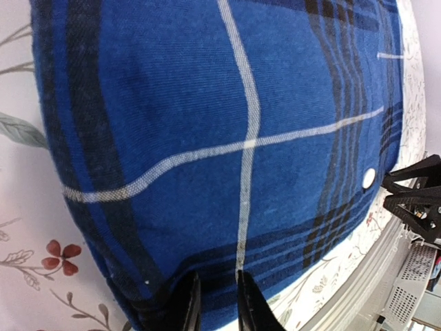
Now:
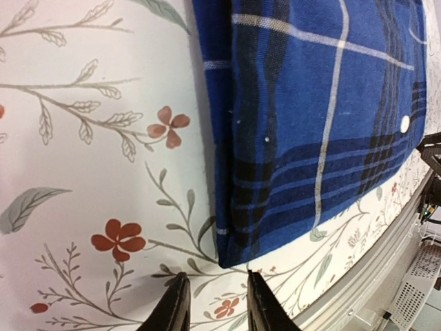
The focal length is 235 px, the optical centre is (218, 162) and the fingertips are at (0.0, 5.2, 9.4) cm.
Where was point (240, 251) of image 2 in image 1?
out of view
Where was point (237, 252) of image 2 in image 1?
out of view
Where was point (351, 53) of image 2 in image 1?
[271, 146]
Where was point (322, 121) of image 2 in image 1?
[232, 226]
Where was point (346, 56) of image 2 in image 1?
[261, 153]
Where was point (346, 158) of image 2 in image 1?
[277, 246]
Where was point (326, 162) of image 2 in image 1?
[248, 256]
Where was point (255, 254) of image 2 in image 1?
out of view
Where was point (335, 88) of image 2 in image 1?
[247, 193]
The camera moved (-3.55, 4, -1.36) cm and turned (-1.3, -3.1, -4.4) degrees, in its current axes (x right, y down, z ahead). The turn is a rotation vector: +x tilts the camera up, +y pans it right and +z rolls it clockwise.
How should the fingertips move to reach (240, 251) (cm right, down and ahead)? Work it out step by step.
Same point in image 1: out of view, so can't triangulate
Depth ≈ 9.3 cm
Right of the camera ≈ 0.9 cm
Down from the camera ≈ 3.7 cm
From the fingertips = (right, down, depth) − fingertips = (0.9, 3.7, 9.3) − (0.0, 5.2, 9.4) = (0.9, -1.5, -0.1) cm
Between the fingers? maybe
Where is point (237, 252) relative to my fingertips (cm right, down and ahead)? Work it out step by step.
Same point in image 1: out of view, so can't triangulate
Depth ≈ 9.3 cm
Right of the camera ≈ 0.8 cm
Down from the camera ≈ 3.8 cm
From the fingertips = (right, down, depth) − fingertips = (0.8, 3.8, 9.3) − (0.0, 5.2, 9.4) = (0.8, -1.4, -0.1) cm
Between the fingers? maybe
